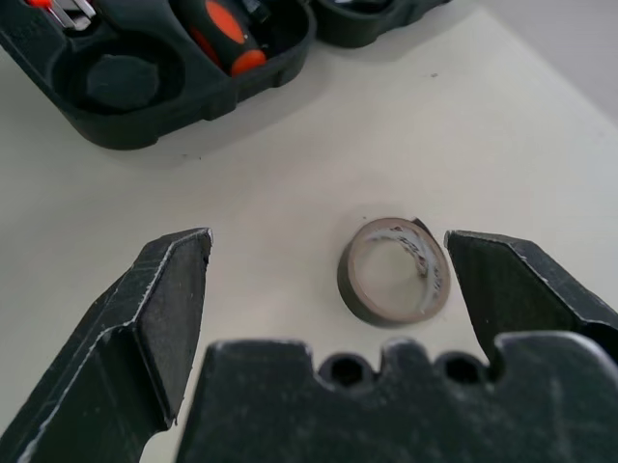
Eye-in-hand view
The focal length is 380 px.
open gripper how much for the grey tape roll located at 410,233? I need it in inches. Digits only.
2.2
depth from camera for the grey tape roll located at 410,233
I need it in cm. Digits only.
18.9
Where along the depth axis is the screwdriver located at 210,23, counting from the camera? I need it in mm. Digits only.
197
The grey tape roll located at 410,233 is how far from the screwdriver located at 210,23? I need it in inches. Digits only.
5.8
